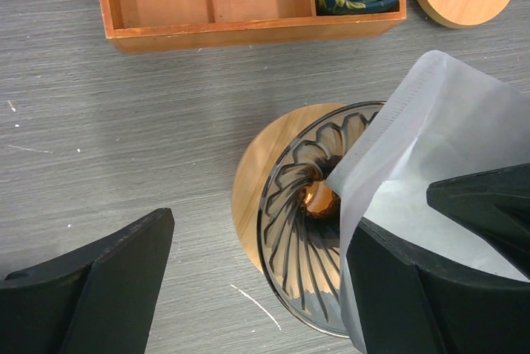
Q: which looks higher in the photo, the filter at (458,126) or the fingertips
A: the filter at (458,126)
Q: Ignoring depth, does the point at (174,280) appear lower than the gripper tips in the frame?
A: yes
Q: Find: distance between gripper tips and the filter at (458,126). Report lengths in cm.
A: about 9.2 centimeters
